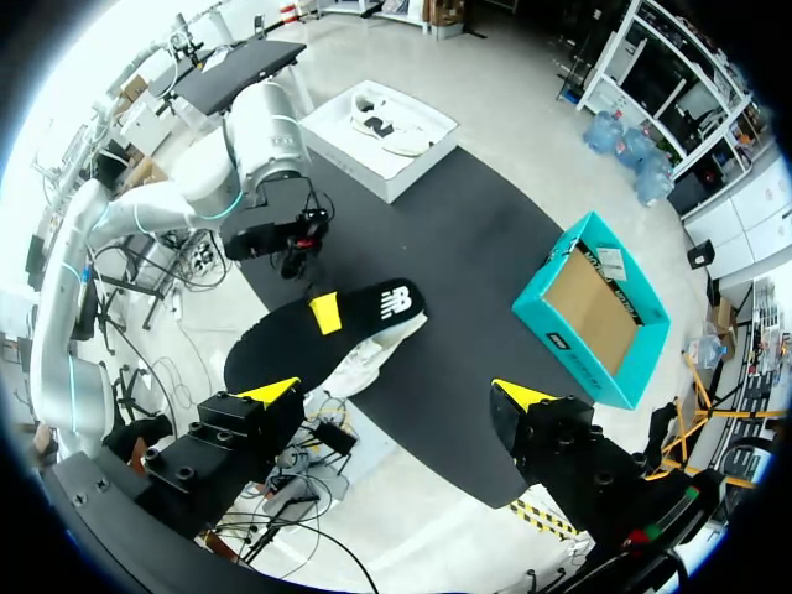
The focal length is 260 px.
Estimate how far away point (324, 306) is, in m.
0.26
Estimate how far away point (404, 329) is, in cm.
51.3
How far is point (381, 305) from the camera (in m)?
0.31
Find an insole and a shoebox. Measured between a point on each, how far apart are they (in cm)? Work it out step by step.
Insole: pixel (285, 347), depth: about 23.1 cm
Shoebox: pixel (589, 303), depth: about 57.6 cm
Difference in the image plane: about 63.1 cm
Depth difference = 57.6 - 23.1 = 34.5 cm
Total distance = sqrt(difference in the image plane^2 + depth difference^2) = sqrt(63.1^2 + 34.5^2) = 71.9 cm
